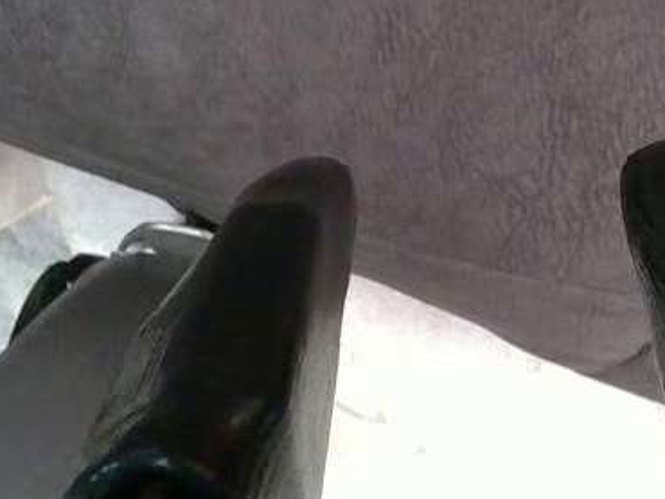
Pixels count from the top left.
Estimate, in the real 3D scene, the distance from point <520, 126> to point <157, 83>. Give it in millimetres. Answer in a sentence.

It comes to 120 mm.

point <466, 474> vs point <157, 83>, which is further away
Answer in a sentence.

The more distant is point <466, 474>.

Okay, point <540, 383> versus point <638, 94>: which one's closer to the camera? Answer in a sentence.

The nearer one is point <638, 94>.

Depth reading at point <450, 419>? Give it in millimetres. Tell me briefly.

About 672 mm from the camera.

